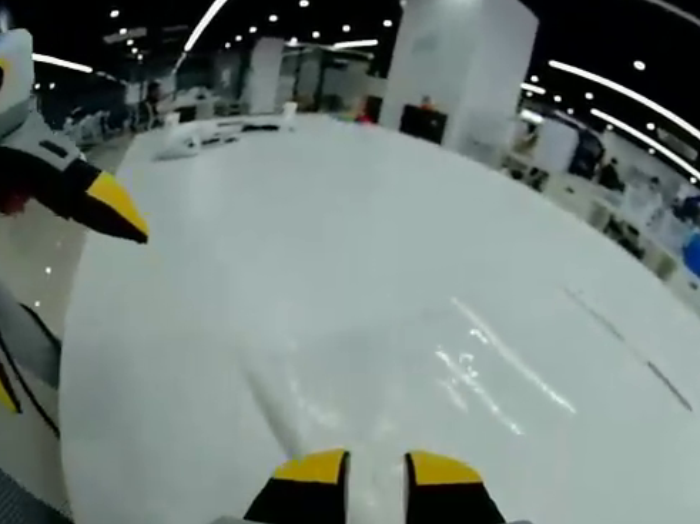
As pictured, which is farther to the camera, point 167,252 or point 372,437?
point 167,252

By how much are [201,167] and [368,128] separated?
0.919 metres

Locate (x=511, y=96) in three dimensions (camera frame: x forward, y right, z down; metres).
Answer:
(2.254, 1.452, -1.640)

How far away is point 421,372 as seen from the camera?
21.1 cm

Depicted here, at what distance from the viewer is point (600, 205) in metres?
1.566

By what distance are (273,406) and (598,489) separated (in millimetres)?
255

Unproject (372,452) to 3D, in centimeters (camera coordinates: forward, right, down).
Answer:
(15.4, 1.2, 11.3)

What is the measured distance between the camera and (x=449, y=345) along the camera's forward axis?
239 mm

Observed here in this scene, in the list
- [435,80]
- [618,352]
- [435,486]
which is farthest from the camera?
[435,80]

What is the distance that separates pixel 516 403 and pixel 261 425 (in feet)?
0.622

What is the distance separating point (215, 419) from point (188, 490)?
0.051 m

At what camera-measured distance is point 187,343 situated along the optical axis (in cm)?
20.4

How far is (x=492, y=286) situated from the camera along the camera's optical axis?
0.327 m

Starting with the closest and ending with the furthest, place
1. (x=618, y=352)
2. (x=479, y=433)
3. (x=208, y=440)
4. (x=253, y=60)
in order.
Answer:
(x=208, y=440) < (x=479, y=433) < (x=618, y=352) < (x=253, y=60)

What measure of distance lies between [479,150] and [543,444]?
2737 mm

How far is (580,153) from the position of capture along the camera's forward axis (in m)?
2.596

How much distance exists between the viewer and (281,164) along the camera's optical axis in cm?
61.7

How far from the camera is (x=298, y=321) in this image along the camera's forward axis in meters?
0.241

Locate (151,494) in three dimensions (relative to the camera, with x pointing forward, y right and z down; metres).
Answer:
(0.105, -0.118, 0.124)

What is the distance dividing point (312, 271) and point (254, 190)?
0.807ft

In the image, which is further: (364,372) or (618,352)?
(618,352)

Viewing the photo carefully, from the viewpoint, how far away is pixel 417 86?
2.325 metres

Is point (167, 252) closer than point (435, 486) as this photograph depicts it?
No
